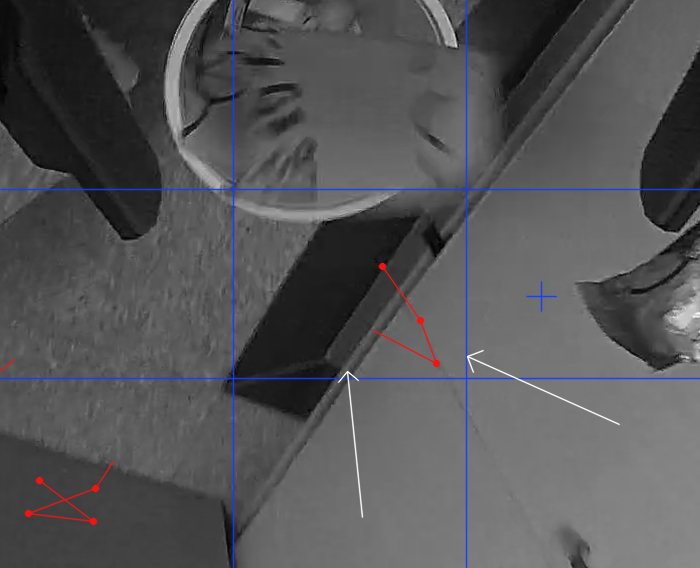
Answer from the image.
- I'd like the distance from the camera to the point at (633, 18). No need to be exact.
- ~68 cm.
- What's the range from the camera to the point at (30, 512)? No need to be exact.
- ~77 cm.
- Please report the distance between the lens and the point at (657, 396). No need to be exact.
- ~44 cm.
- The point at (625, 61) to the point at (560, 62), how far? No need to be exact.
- ~11 cm.
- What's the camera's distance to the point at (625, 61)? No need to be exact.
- ~66 cm.
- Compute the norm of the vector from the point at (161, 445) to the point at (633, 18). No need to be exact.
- ~92 cm.
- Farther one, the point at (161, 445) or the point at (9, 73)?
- The point at (161, 445).
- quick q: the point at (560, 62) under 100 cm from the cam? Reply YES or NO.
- YES.
